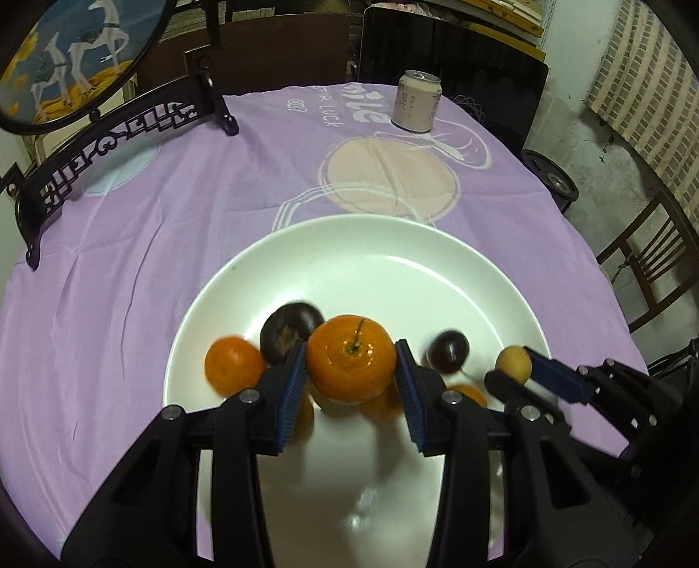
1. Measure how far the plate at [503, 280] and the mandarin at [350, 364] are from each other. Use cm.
14.7 centimeters.
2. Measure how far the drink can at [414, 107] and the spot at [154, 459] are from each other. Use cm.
42.6 centimeters.
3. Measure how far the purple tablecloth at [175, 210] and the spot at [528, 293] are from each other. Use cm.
35.9 centimeters.
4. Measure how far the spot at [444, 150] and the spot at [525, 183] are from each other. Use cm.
12.8 centimeters.
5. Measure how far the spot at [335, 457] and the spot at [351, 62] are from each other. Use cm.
114.7 centimeters.
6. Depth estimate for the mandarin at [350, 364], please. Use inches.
3.9 inches.
